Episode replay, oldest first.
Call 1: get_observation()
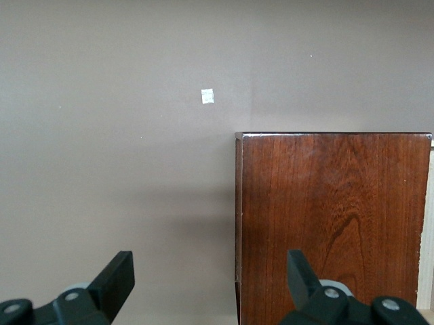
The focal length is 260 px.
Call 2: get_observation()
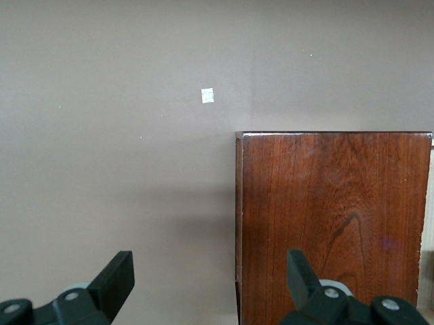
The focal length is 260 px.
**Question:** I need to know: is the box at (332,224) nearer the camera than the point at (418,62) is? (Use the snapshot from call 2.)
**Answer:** Yes.

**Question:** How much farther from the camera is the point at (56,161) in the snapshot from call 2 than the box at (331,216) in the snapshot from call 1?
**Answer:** 206 millimeters.

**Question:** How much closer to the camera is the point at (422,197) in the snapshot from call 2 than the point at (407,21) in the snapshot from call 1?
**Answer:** 171 millimeters.

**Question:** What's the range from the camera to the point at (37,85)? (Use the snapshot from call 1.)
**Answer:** 552 millimeters.

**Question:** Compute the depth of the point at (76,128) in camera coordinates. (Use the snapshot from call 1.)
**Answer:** 562 millimeters.

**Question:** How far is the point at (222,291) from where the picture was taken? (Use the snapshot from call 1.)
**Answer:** 603 millimeters.

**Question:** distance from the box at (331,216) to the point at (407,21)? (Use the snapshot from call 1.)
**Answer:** 460 millimeters.

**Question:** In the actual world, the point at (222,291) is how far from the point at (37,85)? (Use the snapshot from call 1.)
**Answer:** 608 millimeters.

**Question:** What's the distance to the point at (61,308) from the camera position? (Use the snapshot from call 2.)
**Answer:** 99 millimeters.

